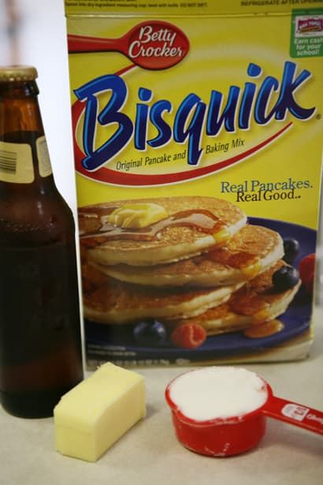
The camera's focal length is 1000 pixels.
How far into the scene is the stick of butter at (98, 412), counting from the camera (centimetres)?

66.1

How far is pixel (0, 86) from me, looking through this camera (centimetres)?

65.6

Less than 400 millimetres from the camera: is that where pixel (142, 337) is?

no

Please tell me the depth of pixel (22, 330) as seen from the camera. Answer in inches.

27.2

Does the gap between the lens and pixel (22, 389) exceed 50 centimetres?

yes

